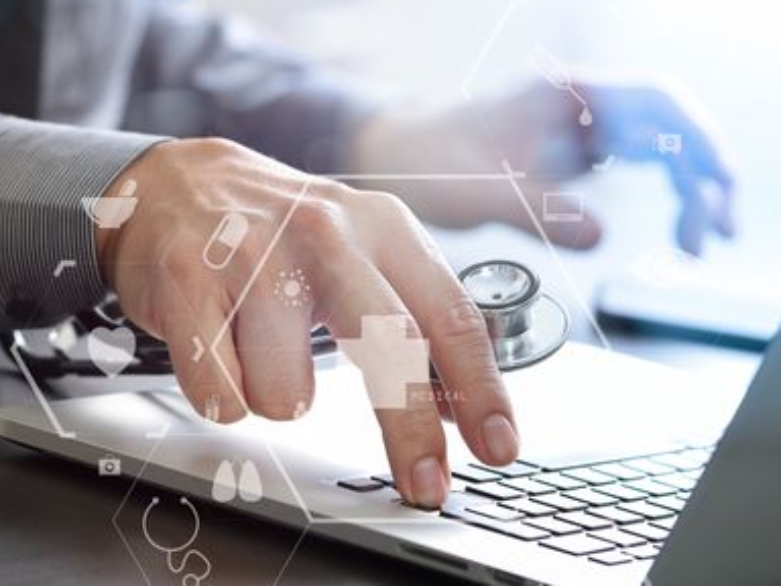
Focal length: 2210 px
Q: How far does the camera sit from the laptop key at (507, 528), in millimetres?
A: around 782 mm
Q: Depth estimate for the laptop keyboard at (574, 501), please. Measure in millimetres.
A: around 814 mm
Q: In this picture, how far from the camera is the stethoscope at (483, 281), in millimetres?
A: around 816 mm
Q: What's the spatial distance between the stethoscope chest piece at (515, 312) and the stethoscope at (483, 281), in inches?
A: around 0.7 in
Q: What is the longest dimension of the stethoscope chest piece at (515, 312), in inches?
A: around 1.7 in
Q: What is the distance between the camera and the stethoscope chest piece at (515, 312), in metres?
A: around 0.810 m
